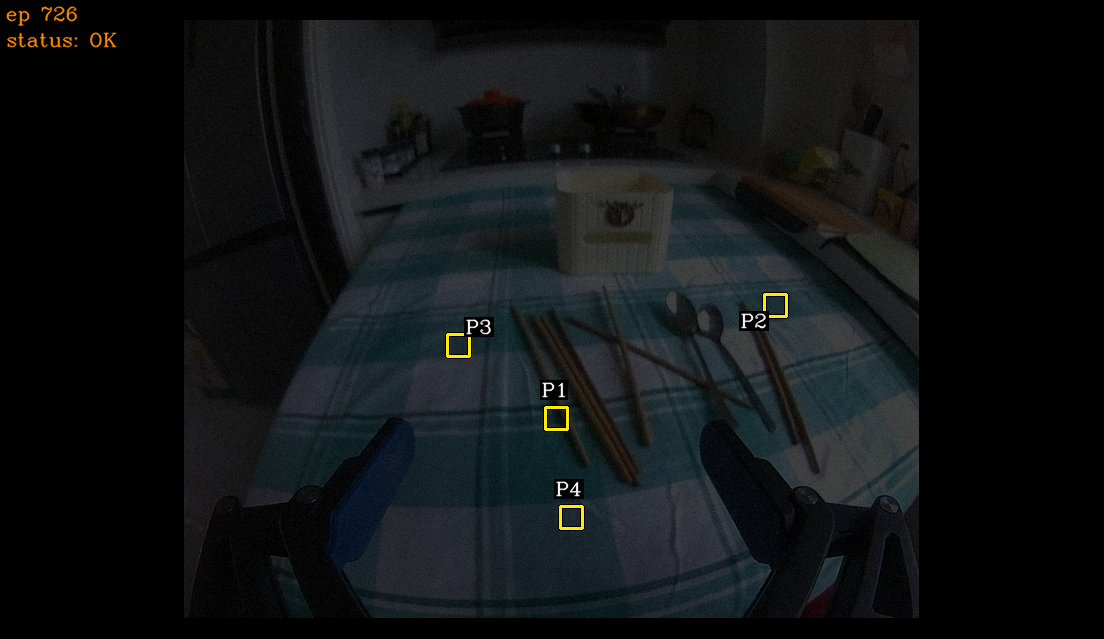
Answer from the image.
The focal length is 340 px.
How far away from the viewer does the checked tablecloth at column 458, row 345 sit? 15.0 inches.
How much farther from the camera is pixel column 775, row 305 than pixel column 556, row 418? 4.9 inches.
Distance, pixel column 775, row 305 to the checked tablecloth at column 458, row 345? 17.3 inches.
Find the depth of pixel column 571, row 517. 8.7 inches.
